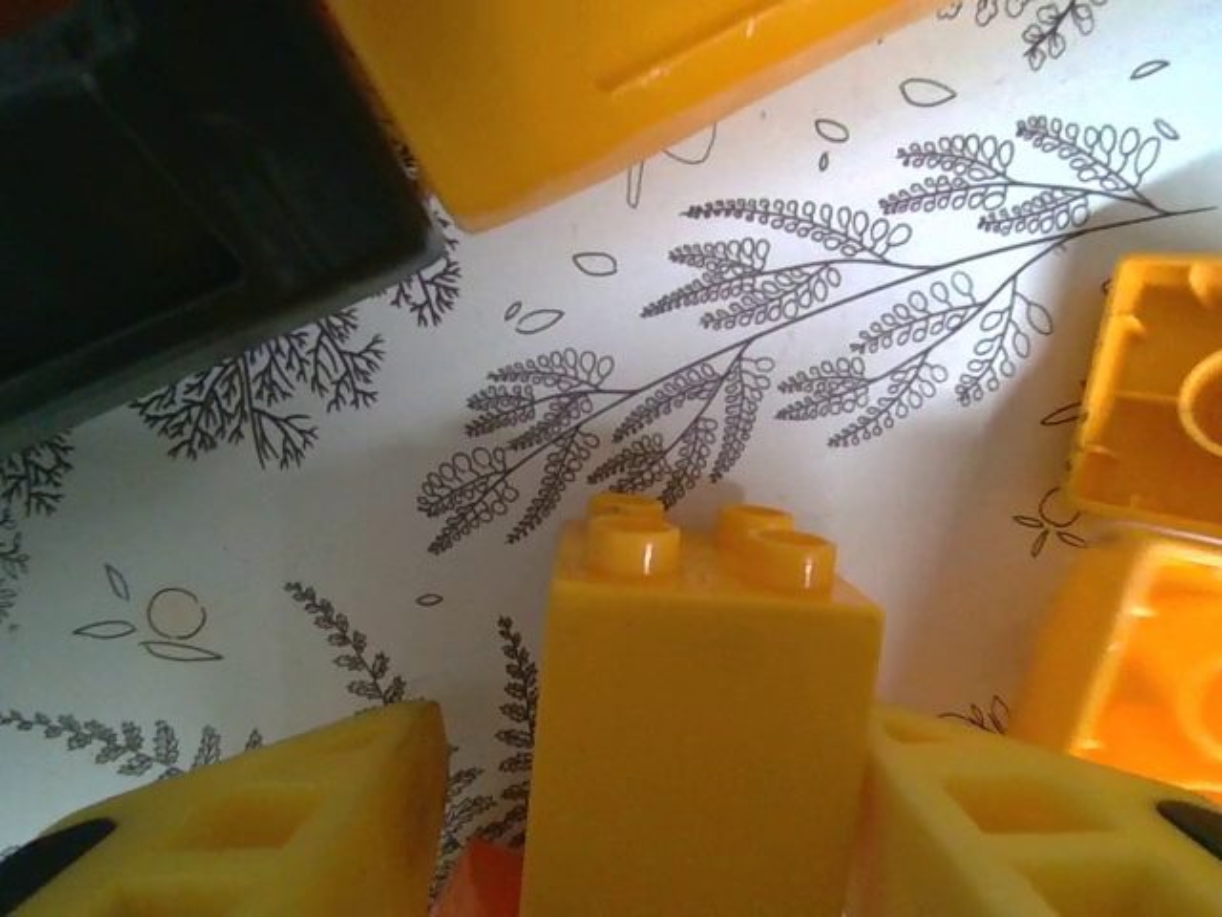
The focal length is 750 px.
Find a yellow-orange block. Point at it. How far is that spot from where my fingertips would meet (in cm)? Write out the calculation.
Where the fingertips would meet: at (631, 732), depth ~ 9.4 cm
Yellow-orange block: at (711, 658), depth ~ 6.9 cm
Forward = object depth - fingertip depth = 6.9 - 9.4 = -2.5 cm
Right of the fingertips ~ 0.7 cm
Down from the fingertips ~ -1.6 cm
Distance = sqrt(forward**2 + right**2 + down**2) = sqrt((-2.5)**2 + 0.7**2 + (-1.6)**2) = 3.0 cm
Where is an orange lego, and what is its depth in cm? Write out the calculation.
Pixel: (1148, 457)
Edges: (1145, 256), (1145, 522)
Apparent size = 522 - 256 = 266 px
Actual size ~ 3.2 cm
Depth = focal length * actual size / apparent size = 750 * 3.2 / 266 = 9.0 cm
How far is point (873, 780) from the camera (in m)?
0.074
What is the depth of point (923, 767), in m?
0.071
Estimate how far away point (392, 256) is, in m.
0.065
